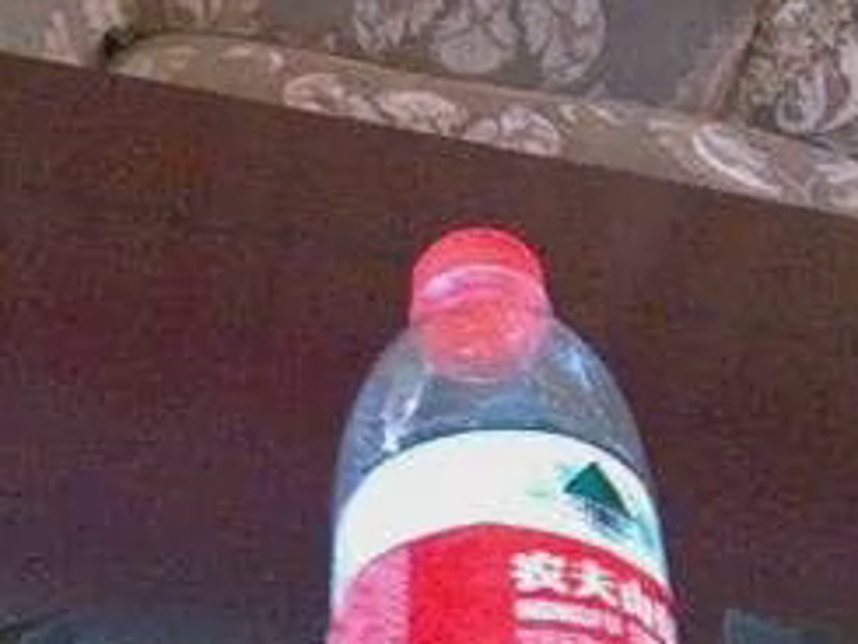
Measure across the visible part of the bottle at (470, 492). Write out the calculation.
True span ≈ 6.1 cm
Edges: (334, 494), (653, 490)
Apparent span = sqrt((653 - 334)^2 + (494 - 490)^2) = 319 px
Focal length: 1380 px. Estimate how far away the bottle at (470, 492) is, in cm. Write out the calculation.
Depth = focal length * true span / apparent span = 1380 * 6.1 / 319 = 26.4 cm
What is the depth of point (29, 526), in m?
0.301
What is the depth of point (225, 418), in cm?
33.7
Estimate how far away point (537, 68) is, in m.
1.360
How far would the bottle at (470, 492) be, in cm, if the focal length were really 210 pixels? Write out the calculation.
Depth = focal length * true span / apparent span = 210 * 6.1 / 319 = 4.0 cm
